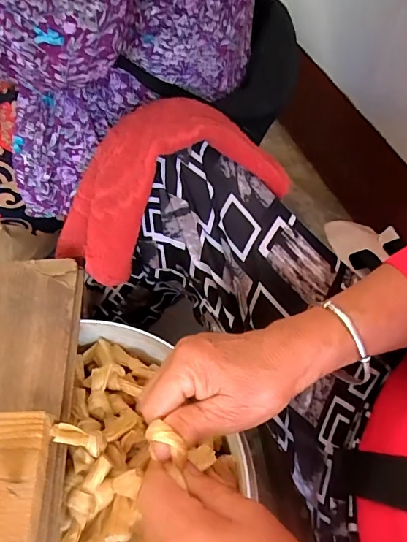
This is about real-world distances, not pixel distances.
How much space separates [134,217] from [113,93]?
16.2cm

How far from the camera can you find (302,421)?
0.378m

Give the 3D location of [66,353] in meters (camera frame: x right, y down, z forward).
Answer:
(-0.121, 0.074, 0.384)

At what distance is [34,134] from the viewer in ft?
1.537

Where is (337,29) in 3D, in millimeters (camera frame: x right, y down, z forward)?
(328, -588, 1073)

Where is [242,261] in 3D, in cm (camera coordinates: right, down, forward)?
(3.4, -0.8, 38.1)

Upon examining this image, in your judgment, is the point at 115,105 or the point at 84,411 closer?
the point at 84,411

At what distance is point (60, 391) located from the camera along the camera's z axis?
0.362 meters

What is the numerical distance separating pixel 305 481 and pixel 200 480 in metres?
0.159

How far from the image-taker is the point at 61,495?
1.076ft

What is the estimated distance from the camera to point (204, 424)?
27.0cm

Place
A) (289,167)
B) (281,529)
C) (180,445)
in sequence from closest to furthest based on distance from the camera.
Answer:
(281,529), (180,445), (289,167)

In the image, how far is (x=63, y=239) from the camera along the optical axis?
0.477 metres

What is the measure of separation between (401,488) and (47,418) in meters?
0.253

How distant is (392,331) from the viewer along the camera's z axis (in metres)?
0.310

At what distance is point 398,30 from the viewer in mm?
1025

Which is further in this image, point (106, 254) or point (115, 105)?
point (115, 105)

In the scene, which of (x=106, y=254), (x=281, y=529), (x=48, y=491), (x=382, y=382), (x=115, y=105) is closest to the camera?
(x=281, y=529)

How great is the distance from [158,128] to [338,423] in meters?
0.289

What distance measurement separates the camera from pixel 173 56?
440mm

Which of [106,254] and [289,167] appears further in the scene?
[289,167]

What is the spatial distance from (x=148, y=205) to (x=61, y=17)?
155mm

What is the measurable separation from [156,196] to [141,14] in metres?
0.160
